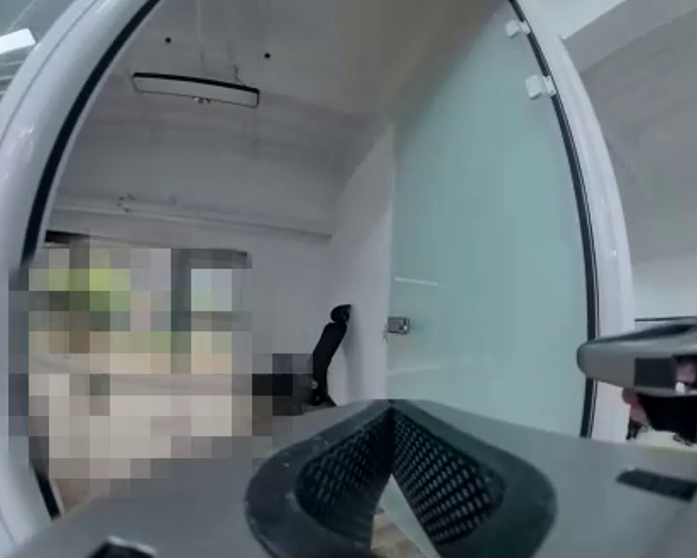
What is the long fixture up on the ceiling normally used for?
Lighting the room

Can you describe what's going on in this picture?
A wide, curved view looks through an open doorway into a pale room, with a frosted greenish glass panel on the right. A black high-backed chair stands inside, and a long light fixture is on the ceiling. Part of the left side is pixelated, and grey and black gripper parts fill the bottom.

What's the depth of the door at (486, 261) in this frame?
0.73m

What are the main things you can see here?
Glass door, door frame, ceiling light, black chair, gripper

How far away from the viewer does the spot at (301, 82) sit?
2.33m

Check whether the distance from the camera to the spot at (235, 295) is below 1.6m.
No

